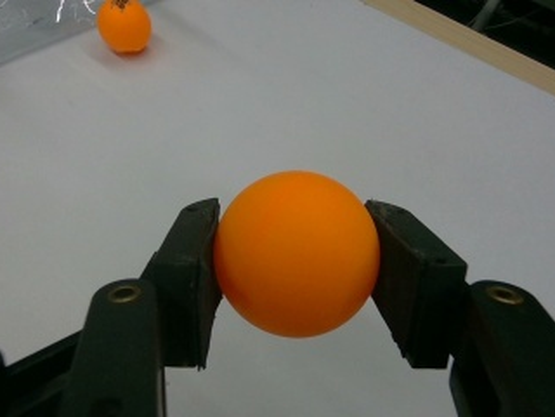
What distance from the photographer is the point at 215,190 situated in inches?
9.35

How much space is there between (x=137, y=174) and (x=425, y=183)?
0.194m

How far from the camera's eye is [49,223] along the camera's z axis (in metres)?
0.209

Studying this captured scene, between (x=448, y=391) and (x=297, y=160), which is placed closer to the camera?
(x=448, y=391)

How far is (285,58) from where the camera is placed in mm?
324

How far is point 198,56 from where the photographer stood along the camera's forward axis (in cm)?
30.9

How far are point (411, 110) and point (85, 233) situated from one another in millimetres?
256

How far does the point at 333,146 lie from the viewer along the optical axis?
0.273 m

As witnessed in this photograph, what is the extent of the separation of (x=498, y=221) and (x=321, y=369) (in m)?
0.159

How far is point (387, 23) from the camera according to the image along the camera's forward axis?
37.8 centimetres

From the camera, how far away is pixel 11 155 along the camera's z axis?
0.230 metres

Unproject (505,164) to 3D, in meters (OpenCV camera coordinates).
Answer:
(0.170, -0.033, 0.288)

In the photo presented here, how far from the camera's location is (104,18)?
27.1cm

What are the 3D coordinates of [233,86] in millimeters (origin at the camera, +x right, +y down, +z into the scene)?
(-35, -96, 295)

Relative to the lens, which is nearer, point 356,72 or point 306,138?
point 306,138

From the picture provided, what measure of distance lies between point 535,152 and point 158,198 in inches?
11.19

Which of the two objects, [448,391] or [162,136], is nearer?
[448,391]

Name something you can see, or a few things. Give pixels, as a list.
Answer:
- ball (295, 254)
